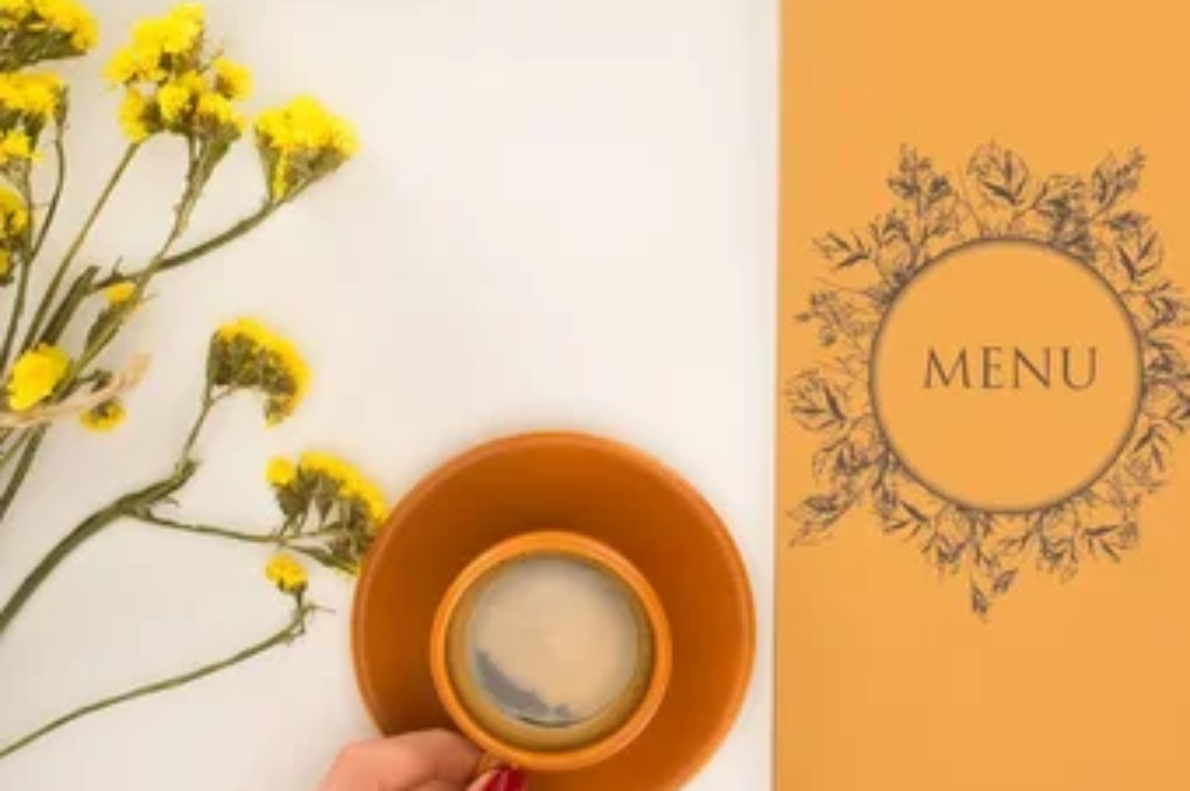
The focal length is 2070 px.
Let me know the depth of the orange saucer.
The orange saucer lies at roughly 63.2 cm from the camera.

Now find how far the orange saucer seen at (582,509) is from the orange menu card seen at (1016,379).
The direct distance between the orange menu card seen at (1016,379) and the orange saucer seen at (582,509) works out to 14.0 cm.

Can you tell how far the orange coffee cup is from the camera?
The orange coffee cup appears at a camera distance of 61.8 cm.

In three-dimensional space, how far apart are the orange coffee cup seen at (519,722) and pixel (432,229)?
The distance of the orange coffee cup seen at (519,722) from pixel (432,229) is about 15.1 cm.

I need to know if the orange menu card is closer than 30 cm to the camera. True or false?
false

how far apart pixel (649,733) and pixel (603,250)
The distance from pixel (649,733) to pixel (603,250) is 14.7 cm.

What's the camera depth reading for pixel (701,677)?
The camera is separated from pixel (701,677) by 62.7 cm.

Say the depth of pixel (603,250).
The depth of pixel (603,250) is 64.0 cm.

